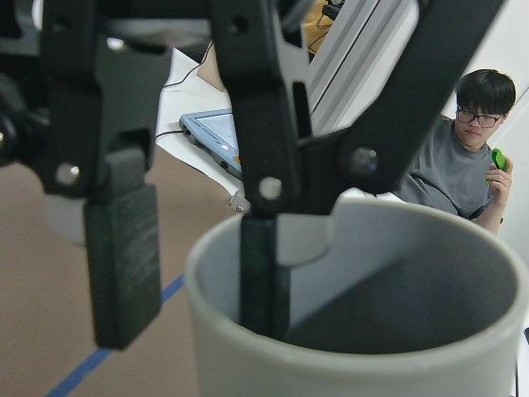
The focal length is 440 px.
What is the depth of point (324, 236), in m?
0.105
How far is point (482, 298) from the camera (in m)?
0.118
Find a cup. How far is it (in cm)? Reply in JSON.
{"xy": [410, 308], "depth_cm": 14.1}
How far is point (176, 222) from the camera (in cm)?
50.6
